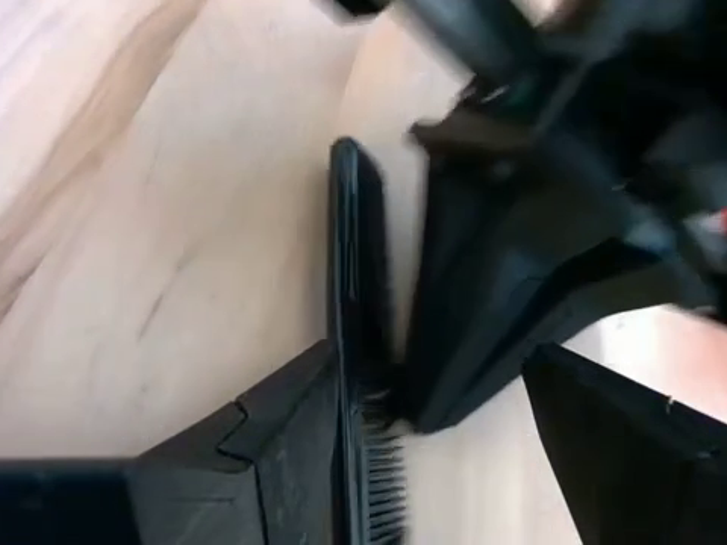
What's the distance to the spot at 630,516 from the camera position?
About 6.8 cm.
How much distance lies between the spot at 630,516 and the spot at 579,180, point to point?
About 6.4 cm.
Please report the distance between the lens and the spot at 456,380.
About 11.1 cm.
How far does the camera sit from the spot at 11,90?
About 9.0 cm.
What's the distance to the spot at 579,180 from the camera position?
About 10.1 cm.
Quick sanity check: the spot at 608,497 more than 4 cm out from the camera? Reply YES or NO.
YES.
